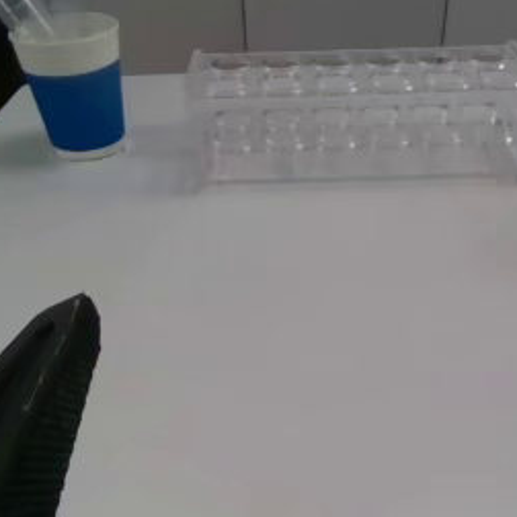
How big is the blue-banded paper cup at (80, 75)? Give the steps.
Actual size ≈ 10.5 cm
Edges: (59, 17), (110, 154)
Size in the image = √((110 - 59)² + (154 - 17)²) = 146 px
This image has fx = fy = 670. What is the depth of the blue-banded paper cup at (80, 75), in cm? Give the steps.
Depth = focal length · actual size / size in the image = 670 · 10.5 / 146 = 48.2 cm
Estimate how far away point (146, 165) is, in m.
0.506
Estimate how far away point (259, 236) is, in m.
0.422
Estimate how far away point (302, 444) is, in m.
0.290
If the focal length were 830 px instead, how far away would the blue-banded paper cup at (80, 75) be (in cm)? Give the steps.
Depth = focal length · actual size / size in the image = 830 · 10.5 / 146 = 59.7 cm
